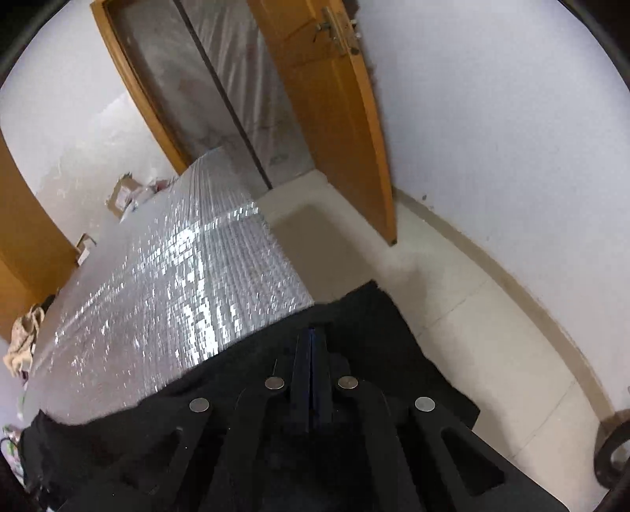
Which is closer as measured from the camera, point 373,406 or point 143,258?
point 373,406

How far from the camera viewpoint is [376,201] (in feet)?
3.205

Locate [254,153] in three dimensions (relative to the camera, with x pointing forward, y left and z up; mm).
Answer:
(1555, 420, 838)

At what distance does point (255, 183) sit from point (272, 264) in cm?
169.4

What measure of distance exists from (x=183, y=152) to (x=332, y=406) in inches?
63.36

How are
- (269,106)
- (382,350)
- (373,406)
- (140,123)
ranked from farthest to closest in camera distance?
(269,106), (140,123), (382,350), (373,406)

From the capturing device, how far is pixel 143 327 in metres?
0.188

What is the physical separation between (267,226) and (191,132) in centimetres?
154.5

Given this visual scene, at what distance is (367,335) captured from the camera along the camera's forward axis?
12.2cm

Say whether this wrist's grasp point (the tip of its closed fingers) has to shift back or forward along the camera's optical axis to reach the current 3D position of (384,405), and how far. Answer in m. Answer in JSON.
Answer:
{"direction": "back", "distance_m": 0.067}

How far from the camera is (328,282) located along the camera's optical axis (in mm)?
1060

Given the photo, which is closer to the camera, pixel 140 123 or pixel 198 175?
pixel 198 175

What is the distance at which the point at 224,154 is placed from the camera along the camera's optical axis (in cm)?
44.4

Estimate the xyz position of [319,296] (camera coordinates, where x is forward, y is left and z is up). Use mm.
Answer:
(1032, -22, -108)

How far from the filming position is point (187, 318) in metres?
0.177

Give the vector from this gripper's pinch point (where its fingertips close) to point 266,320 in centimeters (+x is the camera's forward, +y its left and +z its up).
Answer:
(2.2, 3.1, 0.5)

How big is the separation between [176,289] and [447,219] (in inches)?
41.69

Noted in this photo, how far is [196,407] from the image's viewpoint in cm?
5.9

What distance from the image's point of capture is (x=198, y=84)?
107.6cm

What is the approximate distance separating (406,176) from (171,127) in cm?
143.2

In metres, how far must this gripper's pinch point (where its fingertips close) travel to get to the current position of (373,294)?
0.042

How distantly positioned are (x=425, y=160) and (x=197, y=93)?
1402 millimetres

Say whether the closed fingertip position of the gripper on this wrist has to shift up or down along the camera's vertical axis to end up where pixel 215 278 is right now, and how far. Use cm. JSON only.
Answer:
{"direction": "up", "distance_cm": 3.1}

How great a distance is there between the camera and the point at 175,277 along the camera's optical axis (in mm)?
218

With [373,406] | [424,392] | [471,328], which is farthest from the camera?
[471,328]

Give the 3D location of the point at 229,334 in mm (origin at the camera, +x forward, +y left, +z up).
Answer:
(154, 57, -43)

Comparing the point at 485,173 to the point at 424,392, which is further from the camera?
the point at 485,173
